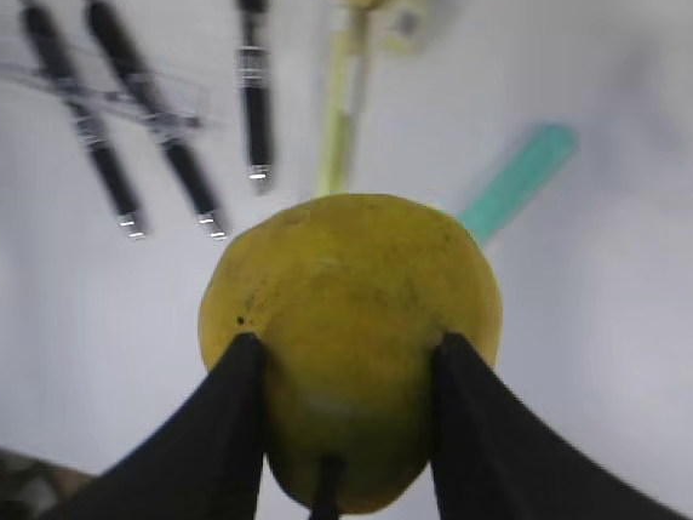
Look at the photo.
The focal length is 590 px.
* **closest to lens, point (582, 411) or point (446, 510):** point (446, 510)
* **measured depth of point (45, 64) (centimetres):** 33
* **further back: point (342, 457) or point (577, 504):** point (342, 457)
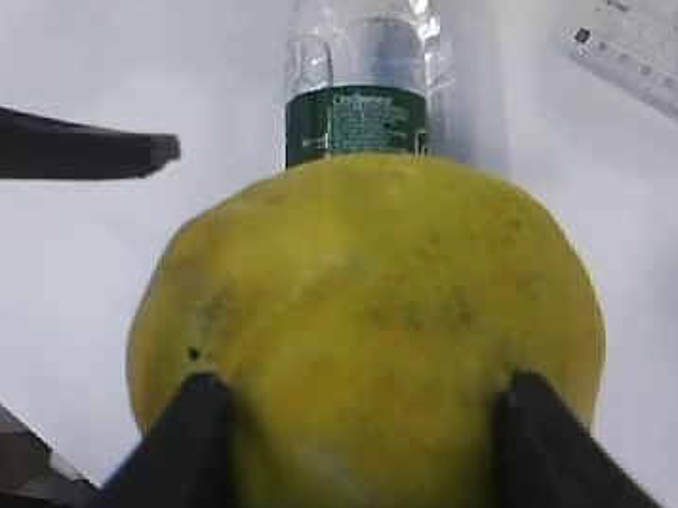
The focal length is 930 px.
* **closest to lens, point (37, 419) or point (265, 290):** point (265, 290)
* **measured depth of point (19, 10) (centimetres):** 64
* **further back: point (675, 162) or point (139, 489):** point (675, 162)
